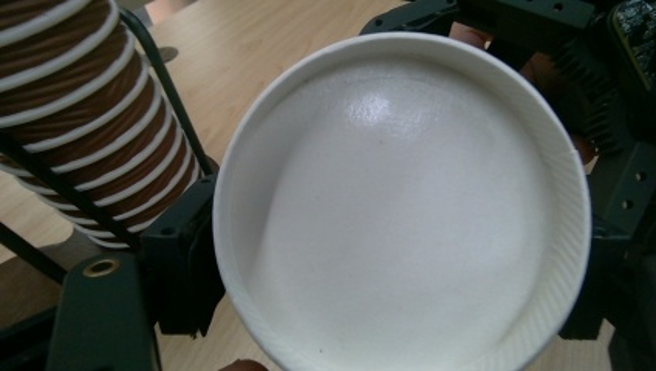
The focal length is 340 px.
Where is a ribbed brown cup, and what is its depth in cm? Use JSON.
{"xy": [87, 139], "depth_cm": 15.2}
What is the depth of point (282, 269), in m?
0.083
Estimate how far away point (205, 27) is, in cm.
46.4
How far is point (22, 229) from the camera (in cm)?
25.1
